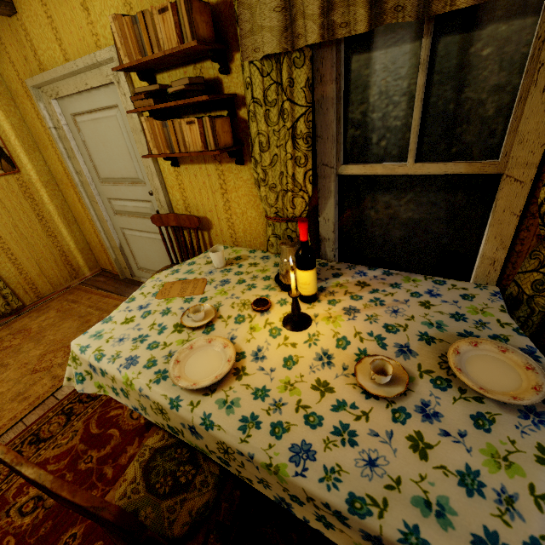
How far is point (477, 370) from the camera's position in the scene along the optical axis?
1035 millimetres

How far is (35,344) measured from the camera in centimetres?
286

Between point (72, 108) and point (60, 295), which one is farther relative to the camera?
point (60, 295)

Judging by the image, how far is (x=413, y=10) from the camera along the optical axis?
107 cm

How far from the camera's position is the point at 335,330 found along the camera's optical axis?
51.8 inches

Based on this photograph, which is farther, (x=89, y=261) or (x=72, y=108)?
(x=89, y=261)

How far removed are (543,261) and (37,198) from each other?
188 inches

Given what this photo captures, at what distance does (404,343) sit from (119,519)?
1.12 metres

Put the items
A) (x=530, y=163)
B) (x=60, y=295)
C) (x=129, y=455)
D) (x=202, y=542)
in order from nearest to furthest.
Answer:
(x=202, y=542) < (x=530, y=163) < (x=129, y=455) < (x=60, y=295)

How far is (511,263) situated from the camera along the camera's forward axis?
1496 millimetres

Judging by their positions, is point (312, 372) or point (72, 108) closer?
point (312, 372)

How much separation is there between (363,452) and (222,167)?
199 centimetres

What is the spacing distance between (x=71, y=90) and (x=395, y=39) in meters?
2.79

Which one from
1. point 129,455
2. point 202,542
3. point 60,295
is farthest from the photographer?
point 60,295

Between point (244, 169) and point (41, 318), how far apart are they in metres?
3.13

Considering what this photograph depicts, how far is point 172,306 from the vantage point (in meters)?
1.65

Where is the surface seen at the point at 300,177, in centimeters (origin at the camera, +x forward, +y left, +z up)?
(168, -17, 58)

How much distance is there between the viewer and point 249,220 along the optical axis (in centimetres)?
226

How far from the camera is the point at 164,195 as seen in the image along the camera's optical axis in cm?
256

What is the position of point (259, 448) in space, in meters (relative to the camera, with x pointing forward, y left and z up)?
(0.91, 0.04, -0.58)

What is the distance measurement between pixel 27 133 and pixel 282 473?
4384mm

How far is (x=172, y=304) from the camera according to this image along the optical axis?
167cm

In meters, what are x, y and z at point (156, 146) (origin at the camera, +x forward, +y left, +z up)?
(2.03, 0.87, 0.94)
